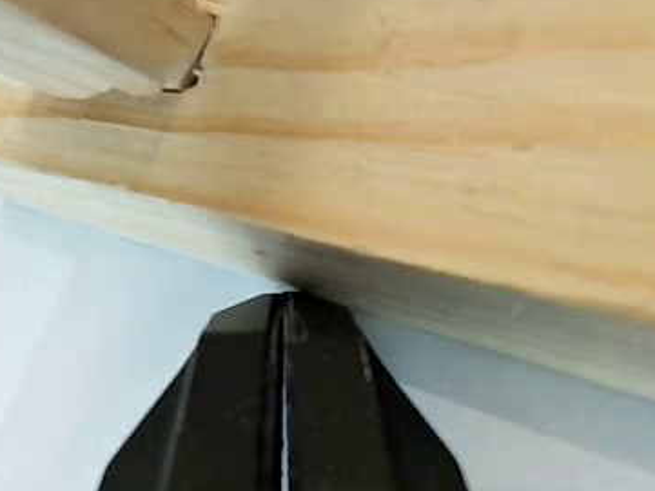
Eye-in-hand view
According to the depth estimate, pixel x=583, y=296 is 5.5 cm from the camera.
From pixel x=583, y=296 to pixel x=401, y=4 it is 4.2 cm.
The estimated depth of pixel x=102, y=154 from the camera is 9.1 cm.
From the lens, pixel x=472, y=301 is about 6.6 cm away.
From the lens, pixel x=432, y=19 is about 7.0 cm away.
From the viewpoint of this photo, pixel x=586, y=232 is 5.7 cm away.
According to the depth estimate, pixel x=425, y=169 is 6.4 cm from the camera.
